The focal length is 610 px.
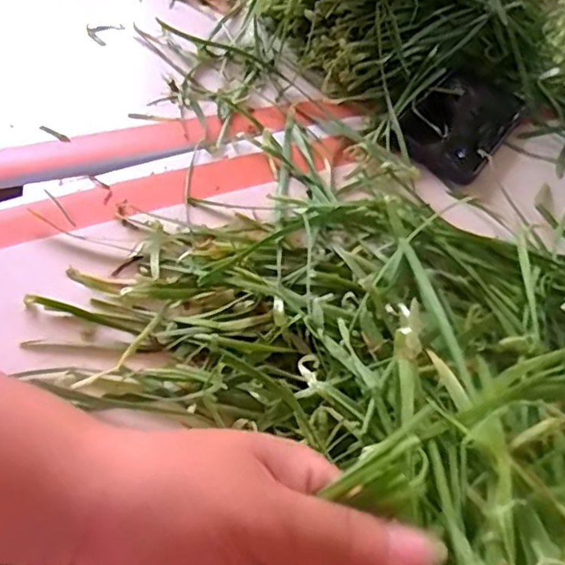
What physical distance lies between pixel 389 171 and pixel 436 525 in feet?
0.926

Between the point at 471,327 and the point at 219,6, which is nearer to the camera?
the point at 471,327

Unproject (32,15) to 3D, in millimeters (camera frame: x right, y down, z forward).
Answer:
(-271, -291, 602)

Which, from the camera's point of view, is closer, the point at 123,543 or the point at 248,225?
the point at 123,543

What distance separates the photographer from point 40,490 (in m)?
0.204

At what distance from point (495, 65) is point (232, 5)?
0.284 m

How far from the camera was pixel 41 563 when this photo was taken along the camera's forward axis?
221mm

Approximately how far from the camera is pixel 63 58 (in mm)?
589

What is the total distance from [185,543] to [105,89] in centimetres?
50.4

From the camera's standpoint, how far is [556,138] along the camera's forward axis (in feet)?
1.932

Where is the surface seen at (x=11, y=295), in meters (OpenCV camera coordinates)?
(-0.167, 0.008, 0.360)

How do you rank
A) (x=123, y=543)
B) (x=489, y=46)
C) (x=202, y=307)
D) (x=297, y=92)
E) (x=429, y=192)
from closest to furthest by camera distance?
(x=123, y=543), (x=202, y=307), (x=429, y=192), (x=297, y=92), (x=489, y=46)

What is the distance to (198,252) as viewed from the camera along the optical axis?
0.404 m

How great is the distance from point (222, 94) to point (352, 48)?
12.6 cm

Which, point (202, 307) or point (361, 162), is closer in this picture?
point (202, 307)

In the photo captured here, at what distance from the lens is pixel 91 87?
0.592 metres

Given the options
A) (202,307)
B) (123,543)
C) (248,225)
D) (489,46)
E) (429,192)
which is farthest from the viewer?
(489,46)

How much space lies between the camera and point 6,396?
23.0 centimetres

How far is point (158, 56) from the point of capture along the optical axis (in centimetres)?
59.2

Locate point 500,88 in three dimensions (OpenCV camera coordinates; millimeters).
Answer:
(217, -197, 627)

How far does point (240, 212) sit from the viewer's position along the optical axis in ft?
1.437

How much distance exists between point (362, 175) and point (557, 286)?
0.156 m

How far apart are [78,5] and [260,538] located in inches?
23.43
